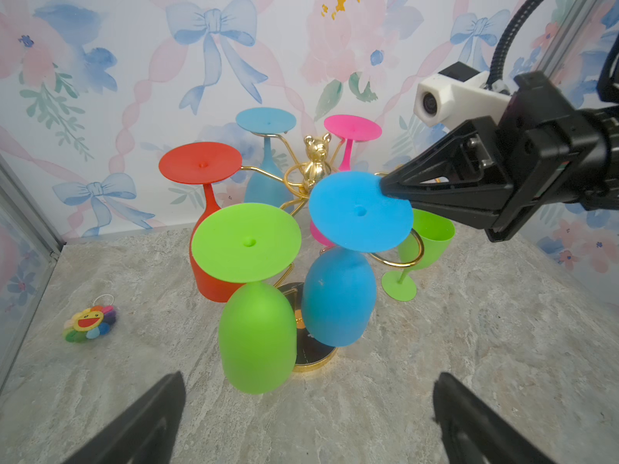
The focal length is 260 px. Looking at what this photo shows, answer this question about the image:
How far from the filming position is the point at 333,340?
0.27 m

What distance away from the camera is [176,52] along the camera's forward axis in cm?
44.9

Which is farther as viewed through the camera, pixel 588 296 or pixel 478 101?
pixel 588 296

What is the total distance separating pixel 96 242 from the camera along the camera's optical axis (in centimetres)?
56.6

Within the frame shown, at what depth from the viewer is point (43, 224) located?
53.3 cm

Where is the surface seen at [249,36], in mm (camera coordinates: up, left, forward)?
(324, 106, 470)

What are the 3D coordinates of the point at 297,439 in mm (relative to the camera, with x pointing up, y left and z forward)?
(-271, 17, 356)

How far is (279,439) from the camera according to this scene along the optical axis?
35.4 centimetres

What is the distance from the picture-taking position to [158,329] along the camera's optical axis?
44.5 centimetres

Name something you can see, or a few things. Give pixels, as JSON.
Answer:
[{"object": "wine glass rack", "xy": [314, 161]}]

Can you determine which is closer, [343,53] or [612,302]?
[343,53]

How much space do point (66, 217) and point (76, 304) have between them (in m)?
0.20

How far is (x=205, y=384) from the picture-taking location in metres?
0.39

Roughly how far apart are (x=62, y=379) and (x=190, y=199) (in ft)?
1.24

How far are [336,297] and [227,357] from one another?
0.368ft

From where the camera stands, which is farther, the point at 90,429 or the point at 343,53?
the point at 343,53

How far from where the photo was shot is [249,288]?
220 mm

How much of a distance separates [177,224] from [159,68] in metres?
0.31
